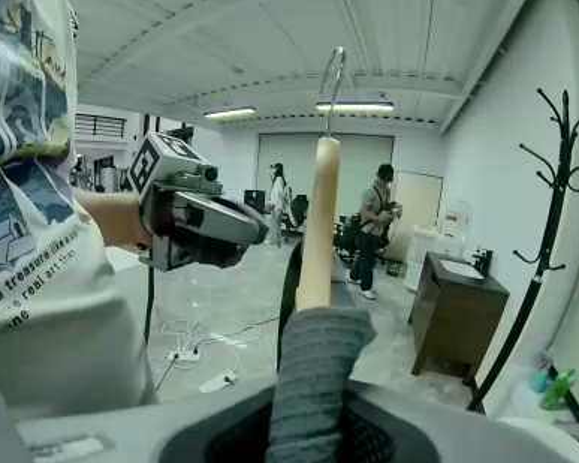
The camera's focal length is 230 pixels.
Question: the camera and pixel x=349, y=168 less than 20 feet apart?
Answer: yep

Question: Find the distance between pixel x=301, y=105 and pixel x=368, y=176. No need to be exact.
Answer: 7 feet

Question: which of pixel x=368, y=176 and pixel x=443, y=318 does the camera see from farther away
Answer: pixel x=368, y=176

